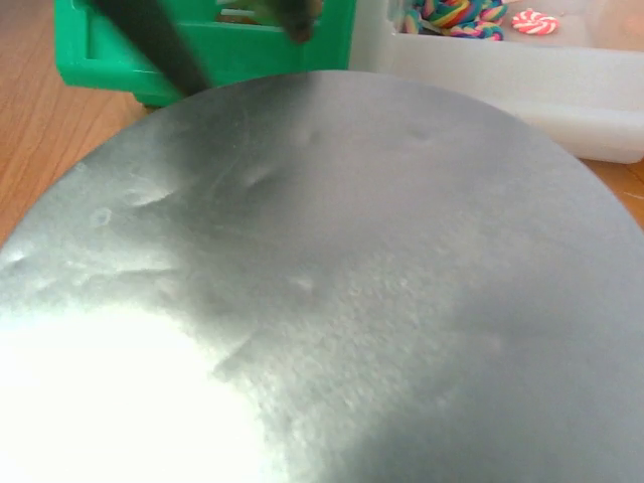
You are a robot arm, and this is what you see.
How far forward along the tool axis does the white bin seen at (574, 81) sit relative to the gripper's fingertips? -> 2 inches
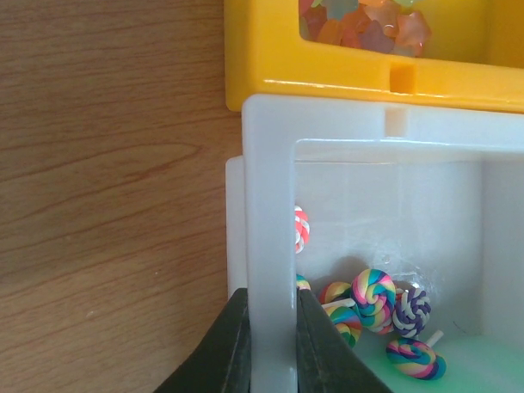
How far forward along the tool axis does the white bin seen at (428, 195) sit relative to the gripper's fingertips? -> 3 inches
